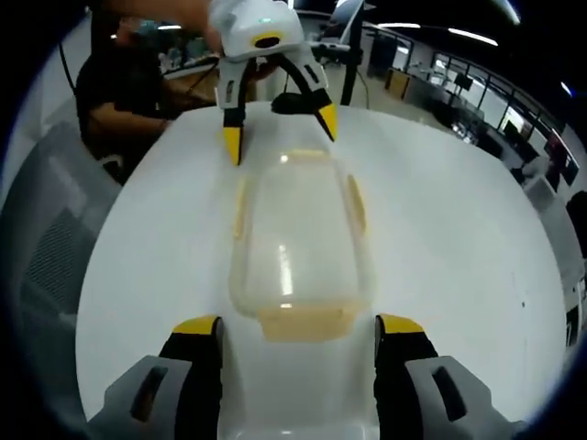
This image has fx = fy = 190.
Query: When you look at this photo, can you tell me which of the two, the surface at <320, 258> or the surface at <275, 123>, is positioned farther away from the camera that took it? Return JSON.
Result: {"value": "surface at <275, 123>"}
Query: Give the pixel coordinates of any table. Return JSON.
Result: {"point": [165, 247]}
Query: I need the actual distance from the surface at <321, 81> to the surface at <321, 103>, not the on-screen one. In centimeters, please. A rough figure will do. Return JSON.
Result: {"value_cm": 3}
